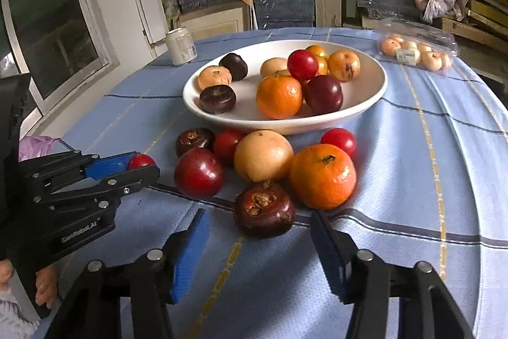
(1) In the camera's image, would moving the orange at (x=323, y=171) straight to the right head it toward the red fruit at (x=199, y=173)?
Solution: no
(2) Starting above the red fruit at (x=199, y=173), does the gripper need to move left in the image to reach the orange at (x=323, y=171)?
Solution: no
